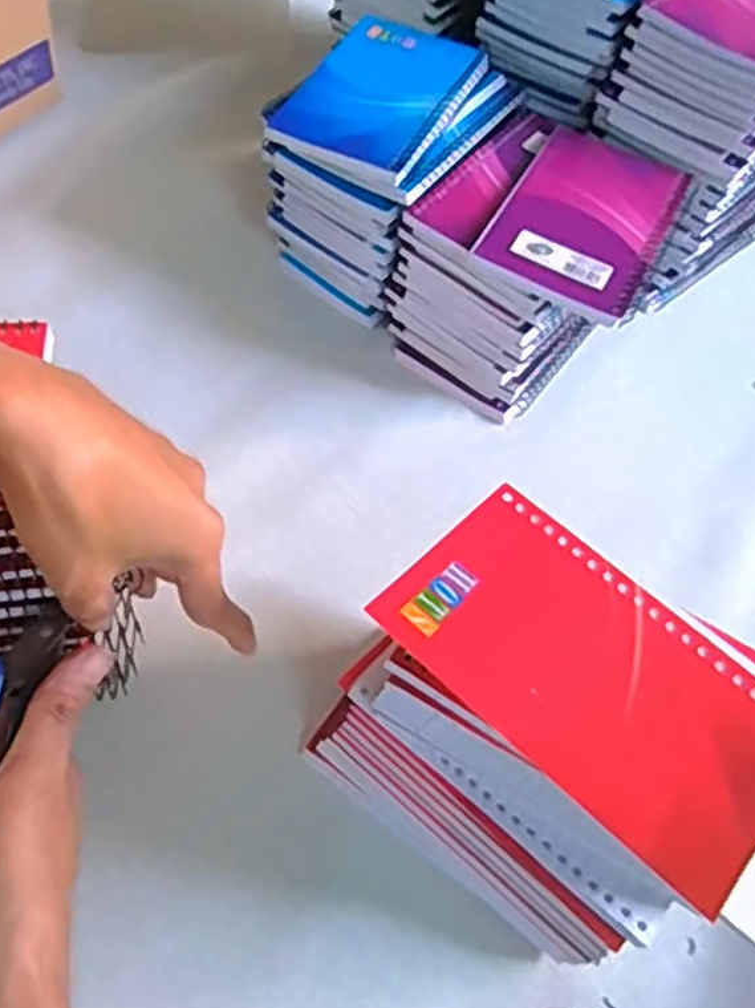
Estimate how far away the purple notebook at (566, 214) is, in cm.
47.1
